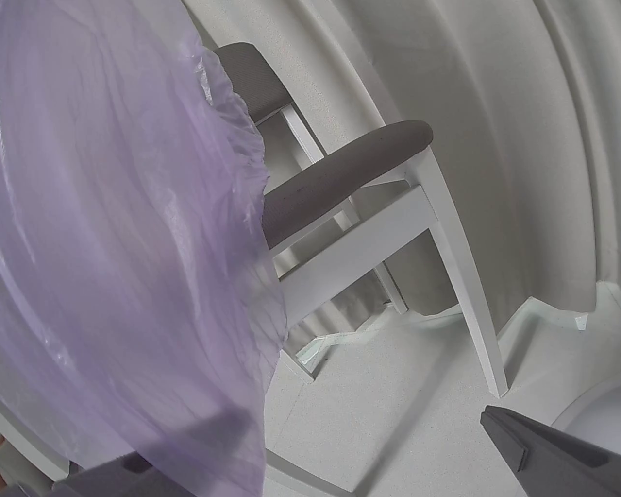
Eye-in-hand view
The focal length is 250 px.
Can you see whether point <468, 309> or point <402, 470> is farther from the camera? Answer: Comparing point <468, 309> with point <402, 470>, the object at greater depth is point <402, 470>.
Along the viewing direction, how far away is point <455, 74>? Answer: The camera depth at point <455, 74> is 11.2 inches.
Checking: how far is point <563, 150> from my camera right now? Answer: The camera is separated from point <563, 150> by 8.5 inches.
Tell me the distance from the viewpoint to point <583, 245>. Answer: Measured from the camera, point <583, 245> is 9.3 inches away.
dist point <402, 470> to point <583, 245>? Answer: In the real scene, point <402, 470> and point <583, 245> are separated by 18.8 inches, point to point.
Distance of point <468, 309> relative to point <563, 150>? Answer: Point <563, 150> and point <468, 309> sit about 10.0 inches from each other.
